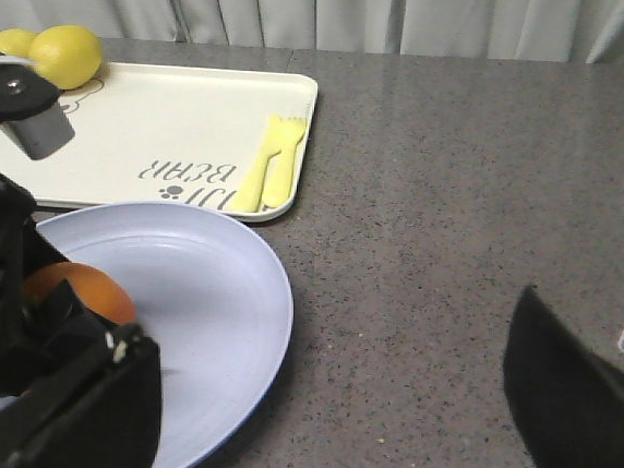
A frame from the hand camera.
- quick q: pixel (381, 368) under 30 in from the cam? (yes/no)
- yes
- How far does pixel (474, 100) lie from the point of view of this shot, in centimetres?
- 61 cm
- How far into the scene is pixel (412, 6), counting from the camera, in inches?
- 26 in
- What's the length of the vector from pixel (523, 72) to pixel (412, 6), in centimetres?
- 16 cm
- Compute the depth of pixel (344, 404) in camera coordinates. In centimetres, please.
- 32 cm
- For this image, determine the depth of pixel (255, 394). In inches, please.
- 12 in
